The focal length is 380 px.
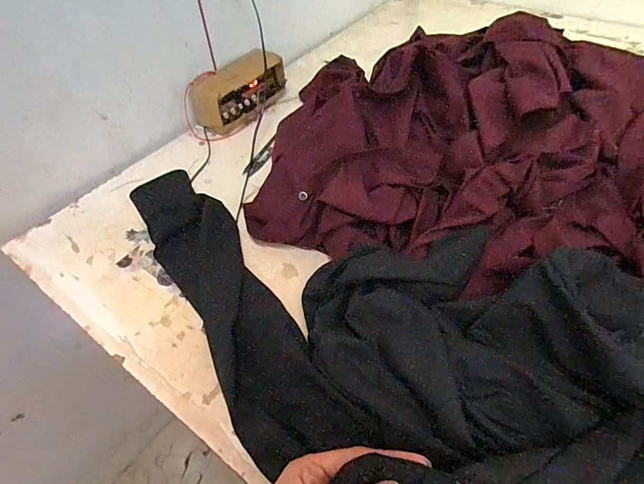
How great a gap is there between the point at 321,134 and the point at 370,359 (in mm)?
291

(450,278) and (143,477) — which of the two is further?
(143,477)

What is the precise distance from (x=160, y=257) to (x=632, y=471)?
53.7cm

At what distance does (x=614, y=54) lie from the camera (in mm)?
579

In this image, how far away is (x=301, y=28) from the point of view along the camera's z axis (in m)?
0.829

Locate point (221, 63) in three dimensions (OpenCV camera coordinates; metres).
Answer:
(-0.189, -0.337, 0.725)

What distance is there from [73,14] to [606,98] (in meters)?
0.697

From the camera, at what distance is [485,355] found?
1.178ft

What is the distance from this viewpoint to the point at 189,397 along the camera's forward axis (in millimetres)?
409

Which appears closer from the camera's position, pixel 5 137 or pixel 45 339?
pixel 5 137

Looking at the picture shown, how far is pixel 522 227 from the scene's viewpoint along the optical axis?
1.541 ft

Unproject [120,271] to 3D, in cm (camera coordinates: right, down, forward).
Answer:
(-27.2, 4.0, 52.0)

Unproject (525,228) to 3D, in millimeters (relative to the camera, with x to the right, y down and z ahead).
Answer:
(249, -16, 470)

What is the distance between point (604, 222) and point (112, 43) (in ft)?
2.226

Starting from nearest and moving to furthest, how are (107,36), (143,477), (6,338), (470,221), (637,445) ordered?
(637,445) → (470,221) → (107,36) → (6,338) → (143,477)

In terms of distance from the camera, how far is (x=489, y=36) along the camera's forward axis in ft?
1.810

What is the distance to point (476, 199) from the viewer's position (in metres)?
0.468

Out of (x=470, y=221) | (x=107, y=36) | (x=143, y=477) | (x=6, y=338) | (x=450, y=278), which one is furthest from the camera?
(x=143, y=477)

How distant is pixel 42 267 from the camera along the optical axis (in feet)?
1.713

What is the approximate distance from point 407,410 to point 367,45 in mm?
816

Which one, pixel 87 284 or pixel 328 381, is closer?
pixel 328 381

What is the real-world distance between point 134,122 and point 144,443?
86.7 cm

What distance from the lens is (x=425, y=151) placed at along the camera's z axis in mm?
503
